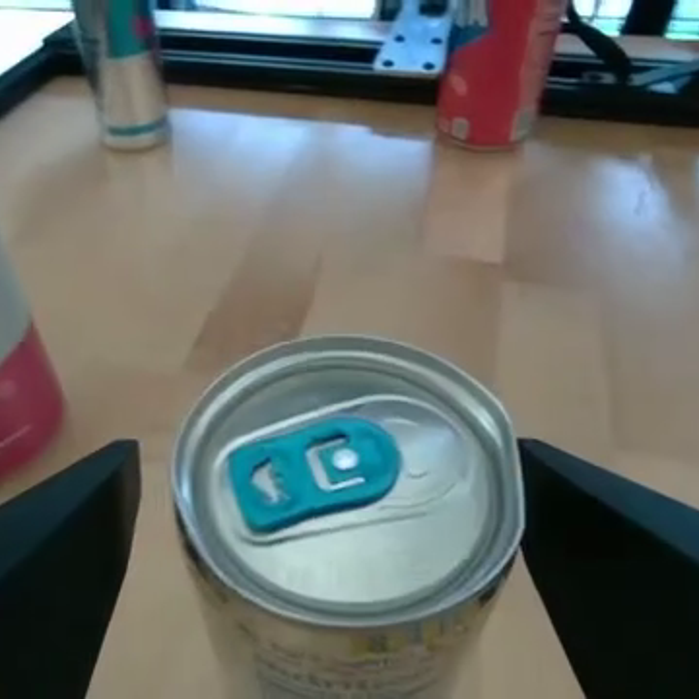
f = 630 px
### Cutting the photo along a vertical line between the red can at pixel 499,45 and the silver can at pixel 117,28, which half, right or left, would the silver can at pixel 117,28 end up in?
Left.

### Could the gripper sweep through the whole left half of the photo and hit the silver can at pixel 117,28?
Yes.

